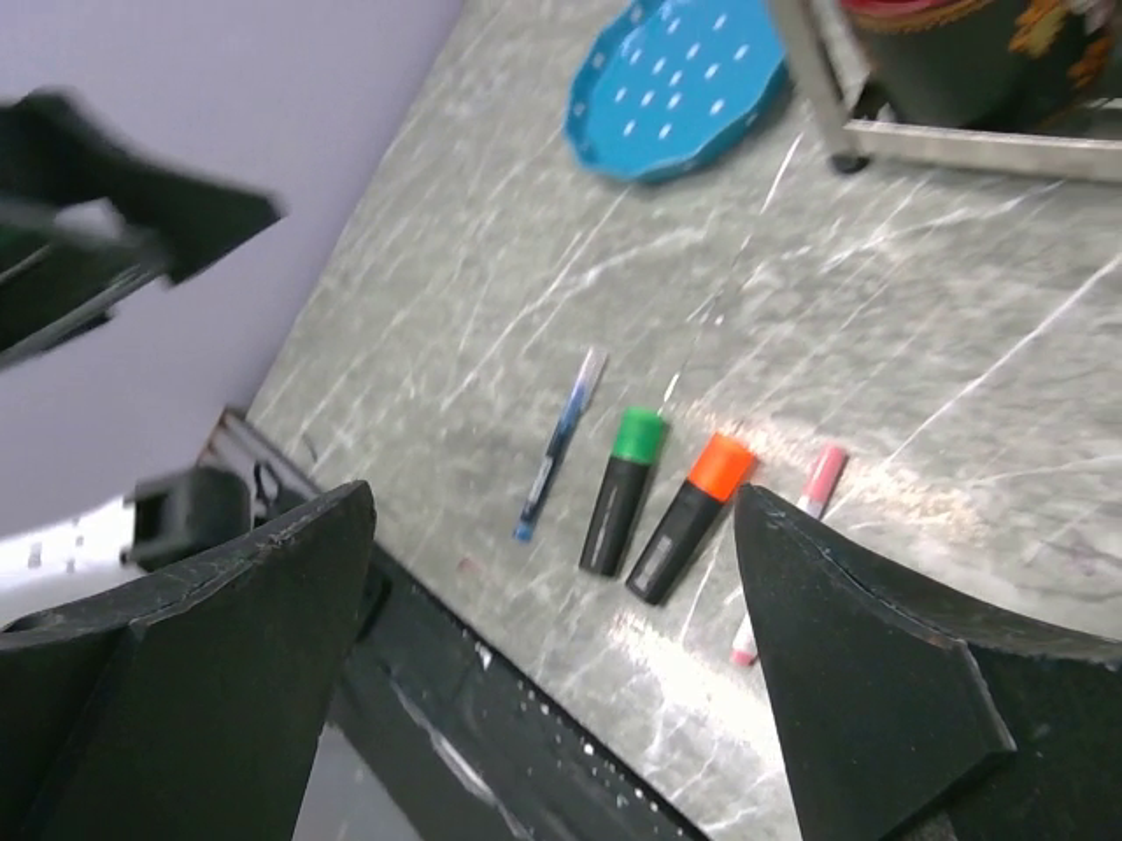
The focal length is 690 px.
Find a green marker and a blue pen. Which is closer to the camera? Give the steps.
Green marker: at (640, 433), depth: about 42.4 cm
Blue pen: at (593, 360), depth: about 48.7 cm
Compare the depths: 42.4 < 48.7
Closer: green marker
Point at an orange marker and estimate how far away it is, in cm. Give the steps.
Pixel: (723, 465)
Edge pixels: (640, 596), (737, 444)
Span in pixels = sqrt((737 - 640)^2 + (596 - 444)^2) = 180 px
Physical span: about 10.2 cm
Distance = focal length * physical span / span in pixels = 690 * 10.2 / 180 = 39.1 cm
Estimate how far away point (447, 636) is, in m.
0.480
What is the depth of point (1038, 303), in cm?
33.0
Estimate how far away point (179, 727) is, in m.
0.080
